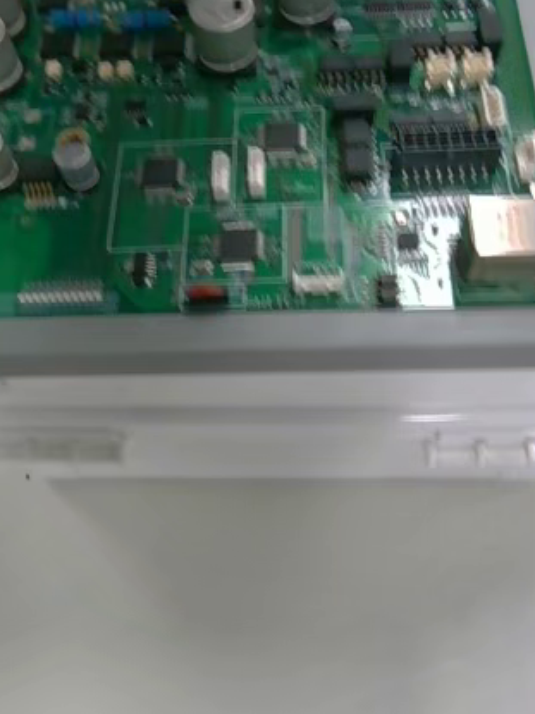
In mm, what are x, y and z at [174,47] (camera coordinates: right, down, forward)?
(-28, -92, 205)

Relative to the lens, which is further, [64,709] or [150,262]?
[64,709]

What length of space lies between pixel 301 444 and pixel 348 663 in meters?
0.104

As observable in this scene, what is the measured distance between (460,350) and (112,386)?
98 millimetres

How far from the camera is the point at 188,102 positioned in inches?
7.73

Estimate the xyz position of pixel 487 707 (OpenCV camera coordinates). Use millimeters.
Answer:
(88, 140, 262)

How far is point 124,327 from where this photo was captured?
0.166 metres

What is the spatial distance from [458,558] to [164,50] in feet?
0.745

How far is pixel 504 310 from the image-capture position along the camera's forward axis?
0.530 ft

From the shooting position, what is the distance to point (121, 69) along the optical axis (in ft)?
0.660

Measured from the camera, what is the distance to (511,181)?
17.6 centimetres

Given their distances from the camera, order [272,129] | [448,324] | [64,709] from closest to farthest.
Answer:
[448,324], [272,129], [64,709]

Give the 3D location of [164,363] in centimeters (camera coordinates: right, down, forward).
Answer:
(-2.6, 0.2, 16.9)

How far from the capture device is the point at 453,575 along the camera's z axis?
0.285 meters

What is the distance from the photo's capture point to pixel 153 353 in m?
0.164

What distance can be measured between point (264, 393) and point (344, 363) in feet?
0.112

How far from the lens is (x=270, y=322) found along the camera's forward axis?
16.4 centimetres

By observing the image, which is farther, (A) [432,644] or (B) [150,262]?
(A) [432,644]

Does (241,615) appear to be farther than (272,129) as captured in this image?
Yes

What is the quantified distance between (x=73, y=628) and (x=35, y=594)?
0.077 feet

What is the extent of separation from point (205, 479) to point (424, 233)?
0.176 meters

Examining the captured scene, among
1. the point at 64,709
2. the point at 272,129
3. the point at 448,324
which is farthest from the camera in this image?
the point at 64,709

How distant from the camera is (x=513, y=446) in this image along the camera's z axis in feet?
0.689
